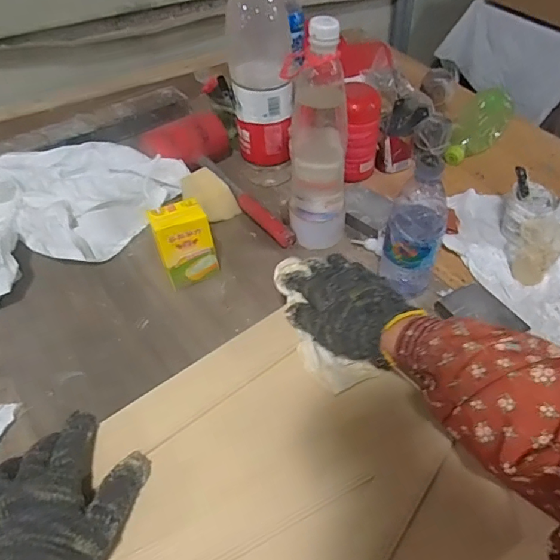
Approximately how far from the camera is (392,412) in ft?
1.302

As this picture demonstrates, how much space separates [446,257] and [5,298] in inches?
23.33

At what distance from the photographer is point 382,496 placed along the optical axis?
351mm

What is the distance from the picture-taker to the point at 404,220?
521 mm

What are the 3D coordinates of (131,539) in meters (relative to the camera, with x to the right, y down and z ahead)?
(-0.111, 0.198, 0.353)

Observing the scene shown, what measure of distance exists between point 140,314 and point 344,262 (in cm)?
28.1

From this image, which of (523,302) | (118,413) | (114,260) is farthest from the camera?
(114,260)

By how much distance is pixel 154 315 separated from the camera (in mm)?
608

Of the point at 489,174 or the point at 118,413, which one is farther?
the point at 489,174

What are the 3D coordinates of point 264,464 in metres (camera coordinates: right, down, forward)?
(-0.012, 0.156, 0.382)

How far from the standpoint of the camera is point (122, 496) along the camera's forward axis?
0.354 meters

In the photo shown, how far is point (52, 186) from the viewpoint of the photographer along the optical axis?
71.0 cm

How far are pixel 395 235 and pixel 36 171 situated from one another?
53.5cm

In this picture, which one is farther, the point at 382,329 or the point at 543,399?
the point at 382,329

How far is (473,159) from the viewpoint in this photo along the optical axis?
2.634ft

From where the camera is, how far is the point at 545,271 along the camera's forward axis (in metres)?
0.584

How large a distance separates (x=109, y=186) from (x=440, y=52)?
3.903 feet

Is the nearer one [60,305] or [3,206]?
[60,305]

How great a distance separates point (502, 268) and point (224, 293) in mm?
393

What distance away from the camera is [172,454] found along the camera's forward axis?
1.275 feet

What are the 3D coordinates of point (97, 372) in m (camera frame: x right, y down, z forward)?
(-0.210, 0.109, 0.559)

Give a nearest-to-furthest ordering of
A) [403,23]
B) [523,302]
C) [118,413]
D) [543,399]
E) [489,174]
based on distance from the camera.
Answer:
[543,399]
[118,413]
[523,302]
[489,174]
[403,23]

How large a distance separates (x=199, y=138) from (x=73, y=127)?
0.772 ft
